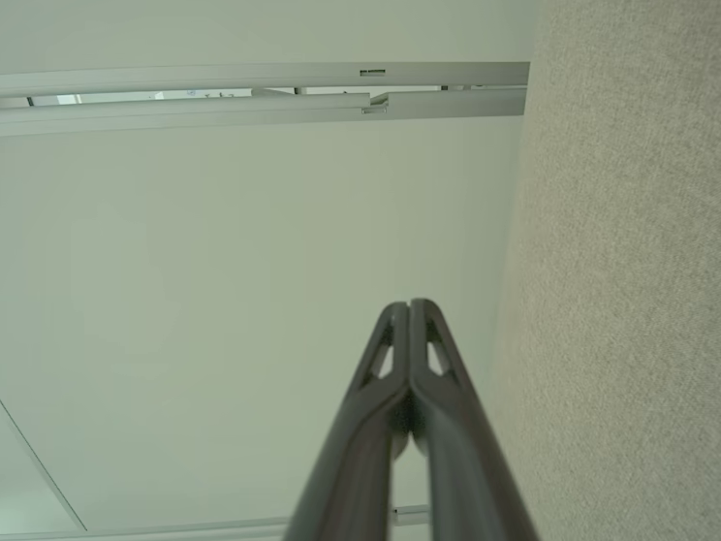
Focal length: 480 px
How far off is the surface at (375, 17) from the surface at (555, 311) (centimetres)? 49.5
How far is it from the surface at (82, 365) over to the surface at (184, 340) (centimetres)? 19.3
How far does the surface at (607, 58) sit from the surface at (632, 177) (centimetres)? 6.8
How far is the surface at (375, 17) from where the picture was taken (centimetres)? 62.9
